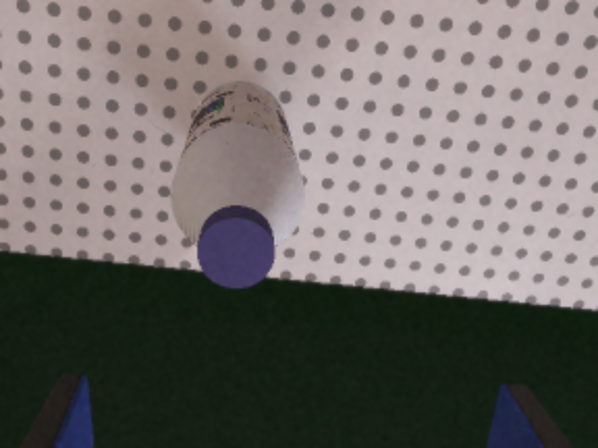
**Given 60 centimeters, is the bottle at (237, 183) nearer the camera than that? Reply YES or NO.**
YES

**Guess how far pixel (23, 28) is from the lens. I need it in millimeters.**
367 millimeters

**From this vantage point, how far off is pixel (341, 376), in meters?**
0.883 meters

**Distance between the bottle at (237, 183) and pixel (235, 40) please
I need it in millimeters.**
167 millimeters

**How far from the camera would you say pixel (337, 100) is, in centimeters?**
40.3 centimeters

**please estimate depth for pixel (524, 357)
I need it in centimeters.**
101.1 centimeters

